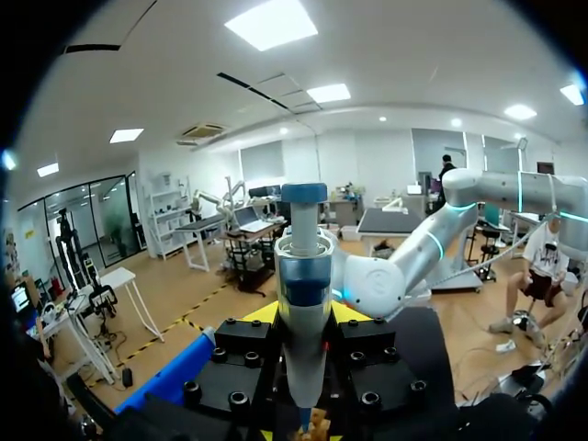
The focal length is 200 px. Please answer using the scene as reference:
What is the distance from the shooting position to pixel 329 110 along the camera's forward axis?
10.505 feet

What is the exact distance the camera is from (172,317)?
173.5 cm

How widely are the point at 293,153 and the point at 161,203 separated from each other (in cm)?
384.7

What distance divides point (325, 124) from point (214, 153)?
3.476 m

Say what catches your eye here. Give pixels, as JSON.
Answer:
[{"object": "pipette", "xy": [303, 267]}]

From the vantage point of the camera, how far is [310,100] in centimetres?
280.4

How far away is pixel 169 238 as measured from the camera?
378.1 centimetres

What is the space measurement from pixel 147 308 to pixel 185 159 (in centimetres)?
406.7

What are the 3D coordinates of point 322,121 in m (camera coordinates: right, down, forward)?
(0.436, -2.439, 3.922)

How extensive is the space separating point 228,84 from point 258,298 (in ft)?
8.809

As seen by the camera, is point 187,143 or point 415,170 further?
point 415,170

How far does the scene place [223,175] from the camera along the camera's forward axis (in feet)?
18.704

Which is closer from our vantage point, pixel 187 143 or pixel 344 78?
pixel 344 78

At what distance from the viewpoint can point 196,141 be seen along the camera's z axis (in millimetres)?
4018

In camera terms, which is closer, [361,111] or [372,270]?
[372,270]

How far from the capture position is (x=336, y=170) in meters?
5.037

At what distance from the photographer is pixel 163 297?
6.997 feet

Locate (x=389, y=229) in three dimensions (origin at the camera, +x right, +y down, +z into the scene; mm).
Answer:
(813, -3, 1715)
